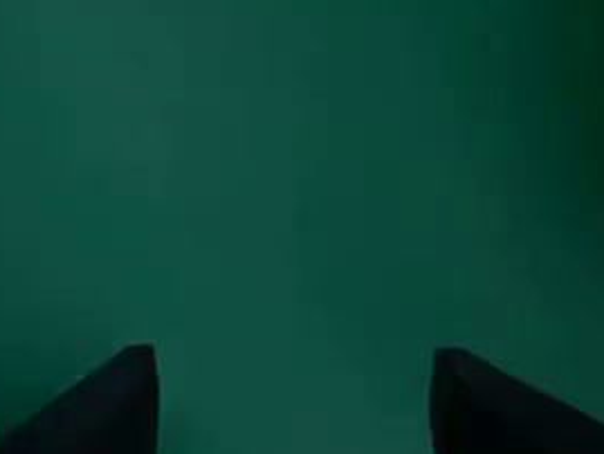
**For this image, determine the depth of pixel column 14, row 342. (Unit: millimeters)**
I'd say 267 mm.

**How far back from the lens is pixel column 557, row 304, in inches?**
Close to 10.4 in.

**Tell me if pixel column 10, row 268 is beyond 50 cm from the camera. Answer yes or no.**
No.

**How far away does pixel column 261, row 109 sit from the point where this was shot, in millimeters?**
Maybe 263 mm.

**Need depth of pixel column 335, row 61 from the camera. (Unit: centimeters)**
Approximately 26.2 cm.

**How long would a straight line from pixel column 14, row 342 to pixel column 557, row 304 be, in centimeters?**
roughly 19.8 cm

